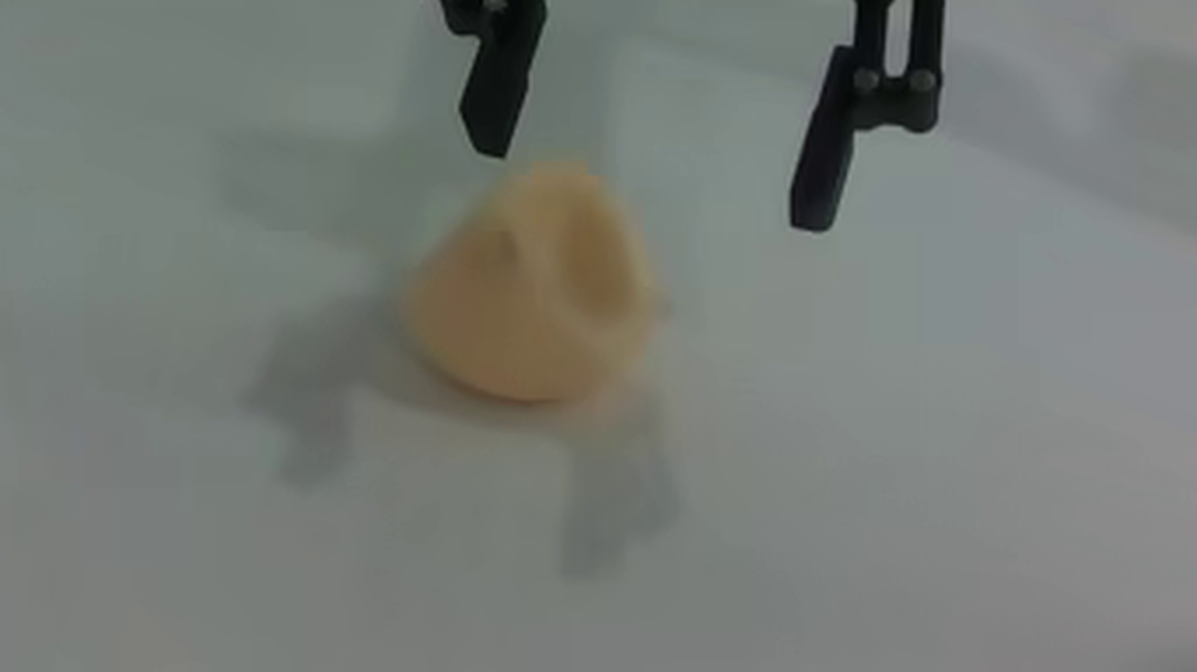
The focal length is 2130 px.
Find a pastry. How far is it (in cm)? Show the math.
Position in the image: (530, 285)
Endpoints: (459, 386), (627, 217)
Size in pixels = sqrt((627 - 459)^2 + (386 - 217)^2) = 238 px
Physical size: about 5.9 cm
Distance from the camera = focal length * physical size / size in pixels = 2130 * 5.9 / 238 = 52.8 cm
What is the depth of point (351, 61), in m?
0.65
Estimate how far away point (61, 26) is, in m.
0.66
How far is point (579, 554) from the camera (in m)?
0.47
